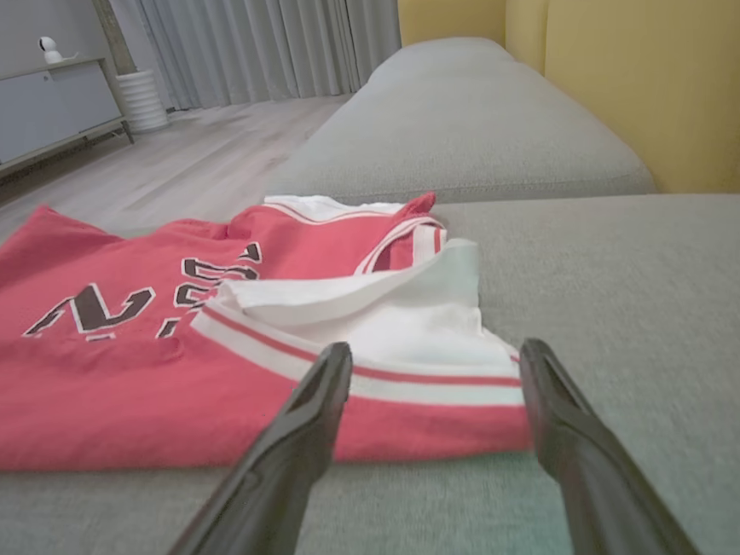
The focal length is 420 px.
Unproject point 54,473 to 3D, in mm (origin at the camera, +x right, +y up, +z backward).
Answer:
(-132, -82, -184)

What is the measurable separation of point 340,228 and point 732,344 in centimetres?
25.7

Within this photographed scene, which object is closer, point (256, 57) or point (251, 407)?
point (251, 407)

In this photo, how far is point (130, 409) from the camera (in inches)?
7.36

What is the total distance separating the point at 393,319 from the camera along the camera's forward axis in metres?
0.20

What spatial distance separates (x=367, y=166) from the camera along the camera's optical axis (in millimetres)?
593

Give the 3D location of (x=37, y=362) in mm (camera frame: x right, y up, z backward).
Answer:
(-174, -45, -238)

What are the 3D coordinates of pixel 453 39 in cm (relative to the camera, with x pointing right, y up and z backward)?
(42.0, 118.8, -217.6)

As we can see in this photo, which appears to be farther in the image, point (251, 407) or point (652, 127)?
point (652, 127)

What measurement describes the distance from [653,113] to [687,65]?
93 millimetres

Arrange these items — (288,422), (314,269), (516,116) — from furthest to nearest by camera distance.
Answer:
(516,116), (314,269), (288,422)

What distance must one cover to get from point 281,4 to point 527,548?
3.77 m

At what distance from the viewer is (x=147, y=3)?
11.183 feet

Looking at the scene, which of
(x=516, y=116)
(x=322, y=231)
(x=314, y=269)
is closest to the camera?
(x=314, y=269)

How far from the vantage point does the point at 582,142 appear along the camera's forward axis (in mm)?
564

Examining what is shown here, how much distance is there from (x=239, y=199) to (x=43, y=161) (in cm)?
182.5

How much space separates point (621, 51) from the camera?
70.1 centimetres

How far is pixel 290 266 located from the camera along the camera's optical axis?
293mm

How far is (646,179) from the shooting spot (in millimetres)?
517

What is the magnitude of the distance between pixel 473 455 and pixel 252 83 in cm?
384.5

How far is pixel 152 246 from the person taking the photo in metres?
0.34

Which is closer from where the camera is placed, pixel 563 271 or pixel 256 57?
pixel 563 271

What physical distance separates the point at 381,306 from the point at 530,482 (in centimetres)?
10.8
